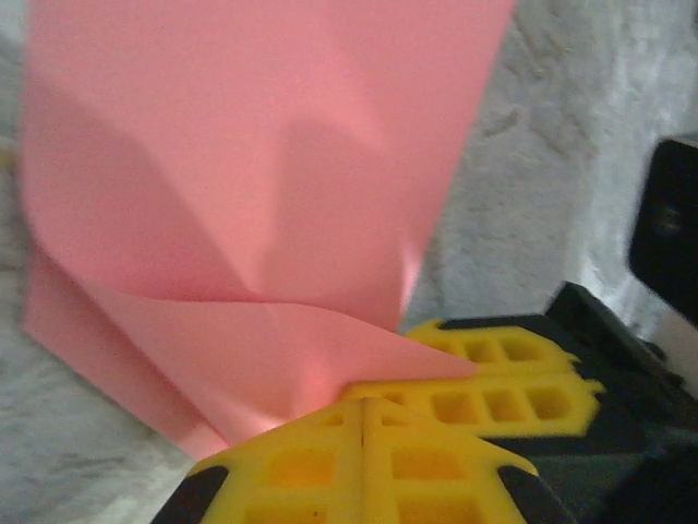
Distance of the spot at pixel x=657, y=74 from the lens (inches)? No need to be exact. Estimated at 11 in.
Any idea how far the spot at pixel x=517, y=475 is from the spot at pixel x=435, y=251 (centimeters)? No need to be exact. Straight line: 9 cm.
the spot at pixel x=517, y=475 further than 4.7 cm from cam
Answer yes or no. yes
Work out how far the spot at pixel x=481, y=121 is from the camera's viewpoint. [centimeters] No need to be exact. Roughly 14 cm.
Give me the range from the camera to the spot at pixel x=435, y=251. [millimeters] I'd say 141 mm.
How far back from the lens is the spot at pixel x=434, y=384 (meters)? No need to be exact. It's about 0.11 m away.
